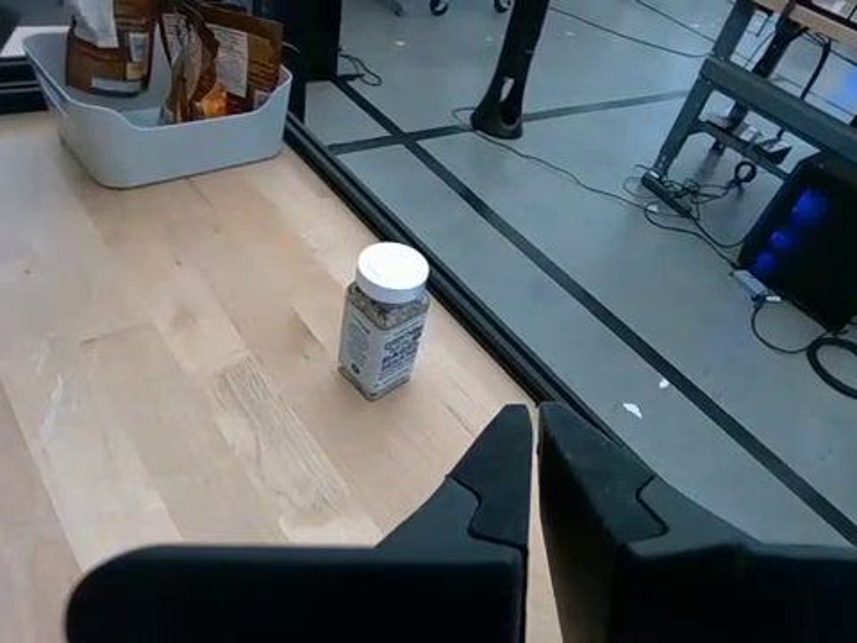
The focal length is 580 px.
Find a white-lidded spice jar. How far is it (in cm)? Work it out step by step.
Pixel: (386, 297)
Opposite edges: (345, 312), (422, 330)
Size in pixels = sqrt((422 - 345)**2 + (330 - 312)**2) = 79 px
Real size ~ 5.2 cm
Distance = focal length * real size / size in pixels = 580 * 5.2 / 79 = 38.2 cm
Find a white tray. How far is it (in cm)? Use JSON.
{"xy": [133, 152], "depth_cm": 48.4}
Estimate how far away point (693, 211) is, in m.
2.546
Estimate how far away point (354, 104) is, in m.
2.516
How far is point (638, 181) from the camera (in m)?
2.640
